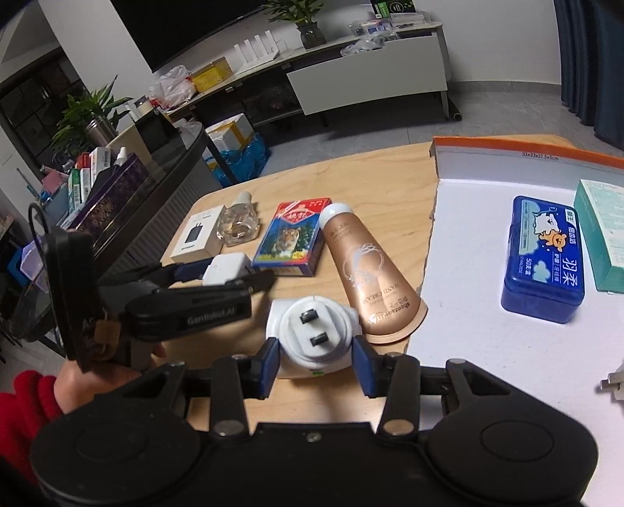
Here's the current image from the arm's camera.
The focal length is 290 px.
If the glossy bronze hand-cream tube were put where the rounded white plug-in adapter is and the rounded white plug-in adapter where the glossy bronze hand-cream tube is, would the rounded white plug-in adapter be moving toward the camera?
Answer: No.
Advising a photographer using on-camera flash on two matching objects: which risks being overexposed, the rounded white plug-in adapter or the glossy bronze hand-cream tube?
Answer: The rounded white plug-in adapter.
